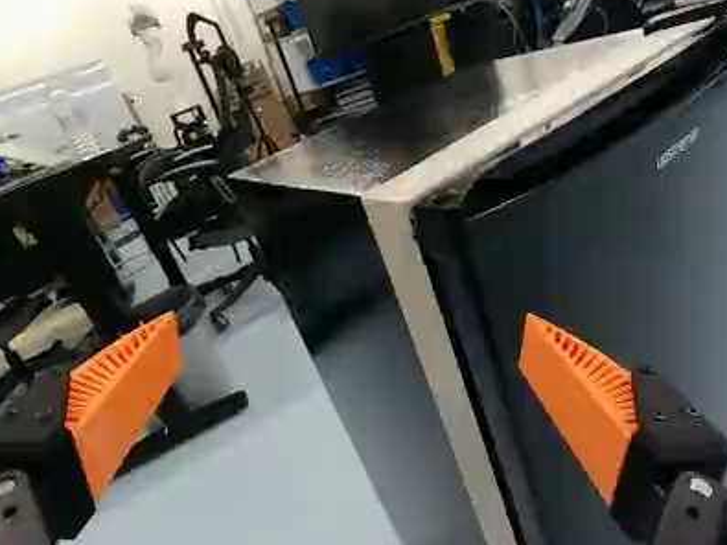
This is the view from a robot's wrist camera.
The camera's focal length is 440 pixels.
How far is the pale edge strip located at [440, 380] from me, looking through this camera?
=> ~34.8 centimetres.
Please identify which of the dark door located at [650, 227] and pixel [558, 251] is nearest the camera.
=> Pixel [558, 251].
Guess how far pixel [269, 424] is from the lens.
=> ~133.2 centimetres.
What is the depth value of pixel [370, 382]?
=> ~49.9 centimetres.
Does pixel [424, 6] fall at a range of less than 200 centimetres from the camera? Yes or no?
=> No.
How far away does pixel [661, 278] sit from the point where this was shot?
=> ~36.4 centimetres.
